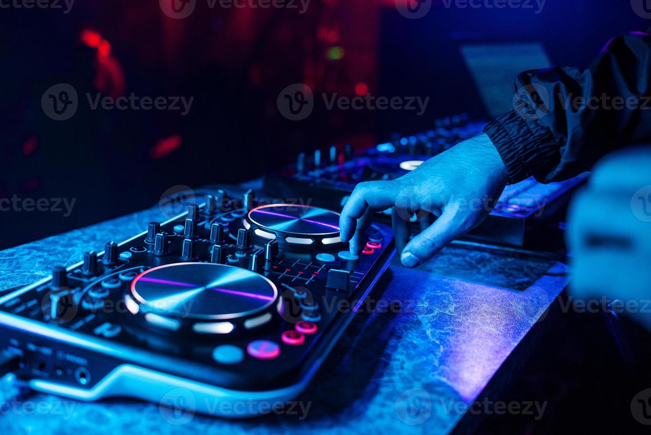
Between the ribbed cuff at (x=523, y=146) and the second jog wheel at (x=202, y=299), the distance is 0.375 meters.
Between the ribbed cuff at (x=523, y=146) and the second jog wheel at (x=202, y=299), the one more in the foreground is the second jog wheel.
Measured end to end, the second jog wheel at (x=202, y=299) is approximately 0.134 meters.
